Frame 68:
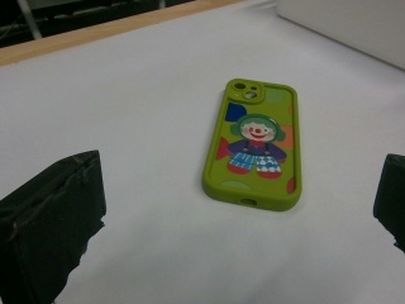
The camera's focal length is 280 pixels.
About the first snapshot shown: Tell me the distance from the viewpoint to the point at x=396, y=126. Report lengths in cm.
Around 26.8 centimeters.
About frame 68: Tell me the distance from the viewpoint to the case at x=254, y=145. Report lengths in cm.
I'd say 23.3 centimeters.
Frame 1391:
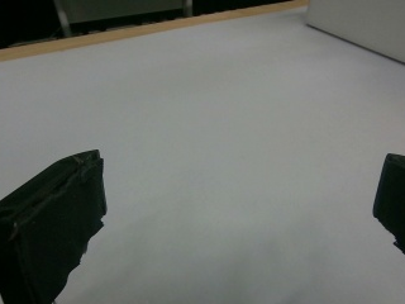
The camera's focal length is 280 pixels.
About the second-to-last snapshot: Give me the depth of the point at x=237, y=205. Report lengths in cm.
20.5 centimeters or so.
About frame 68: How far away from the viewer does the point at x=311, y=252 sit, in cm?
It's about 18.0 centimeters away.
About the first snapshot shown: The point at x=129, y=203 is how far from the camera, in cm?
Somewhere near 20.6 centimeters.
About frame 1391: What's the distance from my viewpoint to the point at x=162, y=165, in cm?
It's roughly 21.5 centimeters from the lens.
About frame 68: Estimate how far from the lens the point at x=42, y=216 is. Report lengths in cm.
Close to 6.5 centimeters.
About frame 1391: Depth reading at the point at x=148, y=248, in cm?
Roughly 16.4 centimeters.
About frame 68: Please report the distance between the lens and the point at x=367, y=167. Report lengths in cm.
I'd say 23.0 centimeters.
